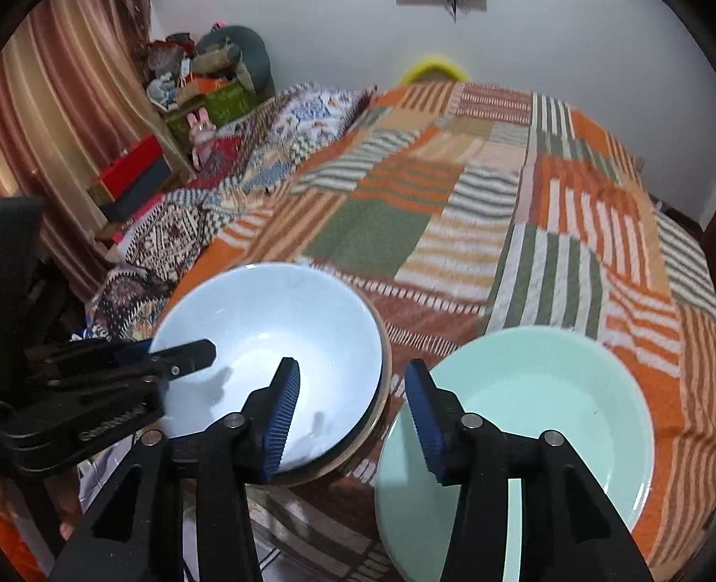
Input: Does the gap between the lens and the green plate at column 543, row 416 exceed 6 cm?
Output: yes
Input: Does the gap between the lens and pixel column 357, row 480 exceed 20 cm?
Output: no
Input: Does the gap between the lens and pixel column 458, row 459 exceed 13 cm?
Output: no
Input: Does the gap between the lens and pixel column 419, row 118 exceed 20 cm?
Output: yes
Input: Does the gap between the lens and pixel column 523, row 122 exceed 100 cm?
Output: no
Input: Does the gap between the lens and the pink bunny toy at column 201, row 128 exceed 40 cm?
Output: yes
